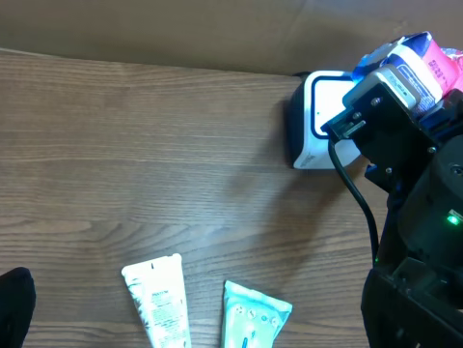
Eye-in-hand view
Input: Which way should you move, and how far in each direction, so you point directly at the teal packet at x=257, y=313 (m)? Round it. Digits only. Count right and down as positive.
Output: (0.08, 0.25)
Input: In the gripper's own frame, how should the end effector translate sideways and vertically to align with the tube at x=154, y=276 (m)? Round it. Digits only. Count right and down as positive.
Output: (-0.05, 0.21)
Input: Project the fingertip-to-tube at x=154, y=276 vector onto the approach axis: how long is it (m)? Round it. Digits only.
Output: 0.22
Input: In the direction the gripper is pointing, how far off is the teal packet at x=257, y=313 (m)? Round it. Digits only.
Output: 0.20
